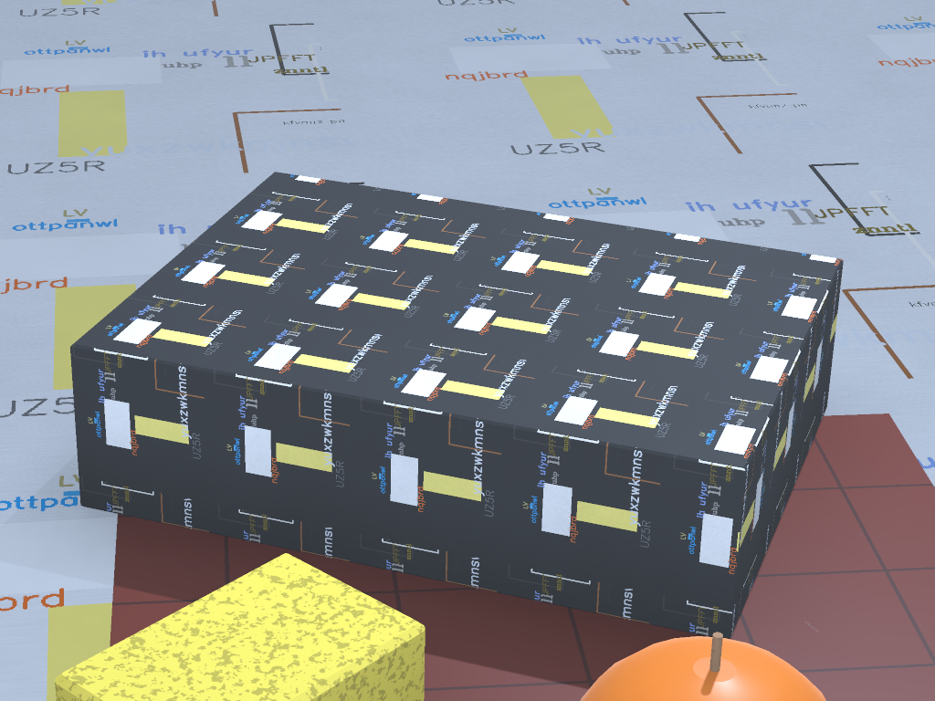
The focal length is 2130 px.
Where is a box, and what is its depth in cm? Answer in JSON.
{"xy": [467, 396], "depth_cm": 66.9}
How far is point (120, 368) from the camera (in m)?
0.69
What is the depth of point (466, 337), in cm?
70.7
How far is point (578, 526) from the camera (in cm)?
66.0
